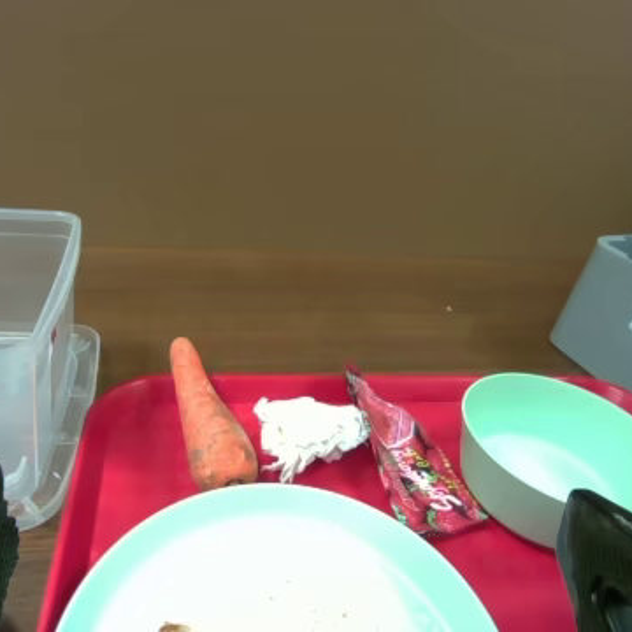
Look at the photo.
<question>Determine how far the end effector tips are from the red snack wrapper located at (436, 508). Measure in cm. Roughly is fine. Don't use digits.</question>
<answer>Twenty-five centimetres.</answer>
<question>Is the carrot located at (218, 445) to the gripper's left or to its right?</question>
<answer>Left.</answer>
<question>The white tissue located at (311, 429): still ahead of the fingertips after they advance 40 centimetres in the direction they face? Write 1 for yes and 0 for no.</question>
<answer>0</answer>
<question>does the gripper need to shift right to line up with the white tissue located at (311, 429)
Write 1 for yes and 0 for no.</question>
<answer>1</answer>
<question>How much approach distance remains between the fingertips and the carrot located at (218, 445) in cm? Roughly is fine. Don't use digits.</question>
<answer>Eighteen centimetres.</answer>
